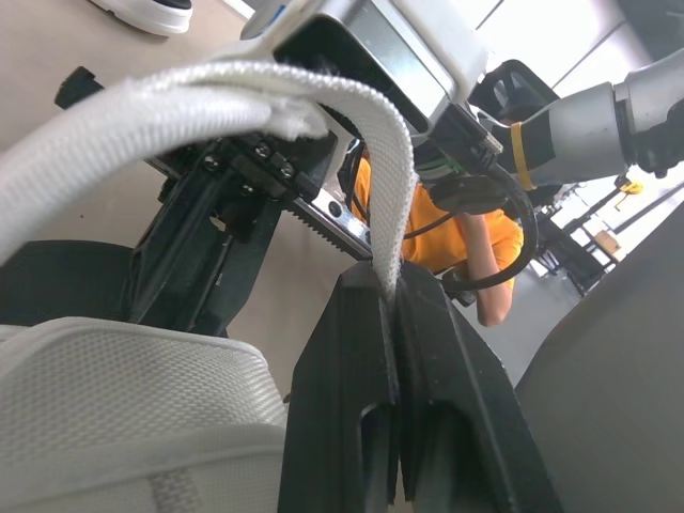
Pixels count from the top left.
point <472, 348> camera range (centimeters): 6
point <127, 322> observed depth (centimeters): 10
point <221, 405> depth value (centimeters): 10
depth reading for point <606, 295> (centimeters): 23
distance camera to point <366, 332> (centimeters): 7
point <368, 113> z distance from camera (centimeters): 9
measured depth of point <182, 370> (centimeters): 10
